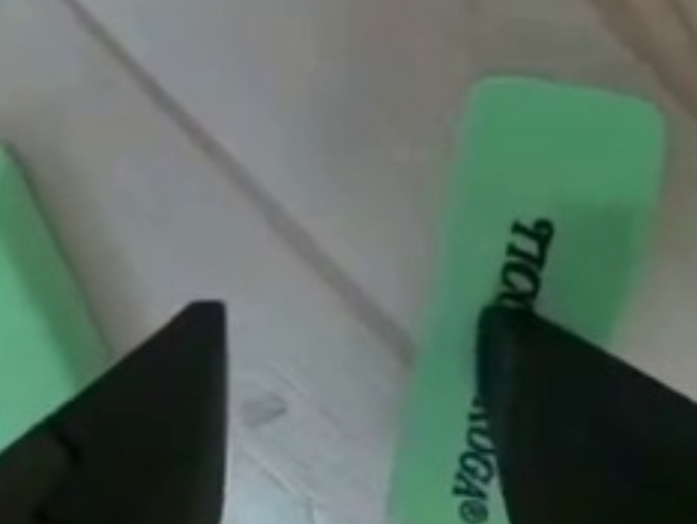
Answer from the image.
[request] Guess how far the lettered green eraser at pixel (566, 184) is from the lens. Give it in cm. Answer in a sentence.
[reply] The estimated depth of the lettered green eraser at pixel (566, 184) from the camera is 10.2 cm.
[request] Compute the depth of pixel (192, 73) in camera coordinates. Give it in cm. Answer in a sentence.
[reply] The z-distance from the camera to pixel (192, 73) is 11.3 cm.
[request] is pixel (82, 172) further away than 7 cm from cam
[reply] yes
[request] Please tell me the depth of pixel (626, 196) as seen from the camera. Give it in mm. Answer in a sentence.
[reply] From where the picture was taken, pixel (626, 196) is about 102 mm away.
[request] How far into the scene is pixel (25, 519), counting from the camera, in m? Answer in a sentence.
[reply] Pixel (25, 519) lies at roughly 0.061 m from the camera.
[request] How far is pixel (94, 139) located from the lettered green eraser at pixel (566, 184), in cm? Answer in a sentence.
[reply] The straight-line distance between pixel (94, 139) and the lettered green eraser at pixel (566, 184) is 5.8 cm.
